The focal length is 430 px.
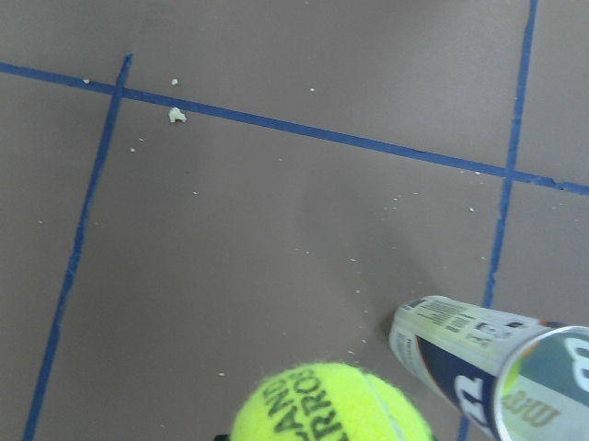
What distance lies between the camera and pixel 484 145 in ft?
1.430

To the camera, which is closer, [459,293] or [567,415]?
[567,415]

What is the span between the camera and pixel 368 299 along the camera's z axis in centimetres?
41.7

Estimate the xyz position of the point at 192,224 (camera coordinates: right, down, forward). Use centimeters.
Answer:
(-9.8, 0.2, 41.3)

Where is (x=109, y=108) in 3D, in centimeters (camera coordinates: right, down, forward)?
(-18.1, -11.1, 41.7)

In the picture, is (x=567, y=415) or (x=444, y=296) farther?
(x=444, y=296)

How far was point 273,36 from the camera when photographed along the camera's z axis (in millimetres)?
431

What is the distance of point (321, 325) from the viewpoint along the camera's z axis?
413mm

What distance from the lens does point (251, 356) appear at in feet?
1.334

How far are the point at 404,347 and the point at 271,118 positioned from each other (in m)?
0.248

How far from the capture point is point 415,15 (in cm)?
44.2

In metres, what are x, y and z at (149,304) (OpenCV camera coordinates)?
(-0.137, 0.077, 0.404)

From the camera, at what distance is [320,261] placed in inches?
16.43

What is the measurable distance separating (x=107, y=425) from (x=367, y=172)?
34.4 cm

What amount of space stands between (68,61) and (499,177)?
1.457ft

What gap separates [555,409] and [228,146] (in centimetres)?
33.2

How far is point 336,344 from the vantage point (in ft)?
1.352

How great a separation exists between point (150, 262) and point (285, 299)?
0.134m

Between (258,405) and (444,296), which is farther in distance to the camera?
(444,296)

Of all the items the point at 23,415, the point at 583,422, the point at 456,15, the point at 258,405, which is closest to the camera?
the point at 258,405

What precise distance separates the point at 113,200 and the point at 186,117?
10.7 cm

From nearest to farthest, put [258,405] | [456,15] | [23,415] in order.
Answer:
1. [258,405]
2. [23,415]
3. [456,15]

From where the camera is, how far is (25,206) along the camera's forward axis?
0.405 meters
